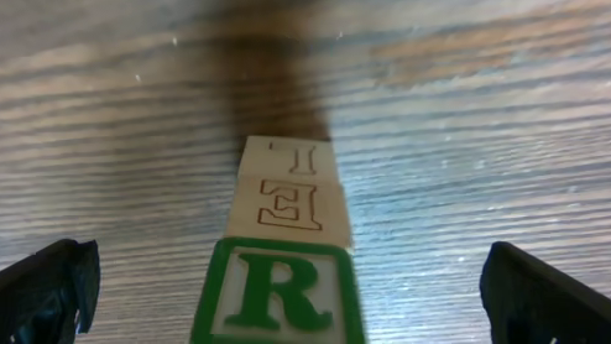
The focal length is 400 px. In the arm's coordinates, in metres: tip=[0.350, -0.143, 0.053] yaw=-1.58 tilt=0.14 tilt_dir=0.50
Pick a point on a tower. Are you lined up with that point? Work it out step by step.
Tower: pixel (280, 259)
Going straight down, the gripper lands at: (282, 161)
Error right in the image: about 0.003 m
Error up in the image: about 0.009 m (measured in the arm's xy plane; from this camera angle, the point appears below the landing spot)
Image right, in the arm's axes = (cos(yaw), sin(yaw)) = (cos(-1.58), sin(-1.58)) = (-0.009, -1.000)
Image up, in the arm's axes = (-sin(yaw), cos(yaw)) = (1.000, -0.009)
Move = error right * image right + error up * image up = 0.003 * (-0.009, -1.000) + 0.009 * (1.000, -0.009) = (0.009, -0.003) m
Target = tip + move = (0.350, -0.143) + (0.009, -0.003) = (0.359, -0.146) m
Distance to move = sqrt(0.009^2 + (-0.003)^2) = 0.009 m
Lined up (within 0.02 m)? 0.009 < 0.02, so yes
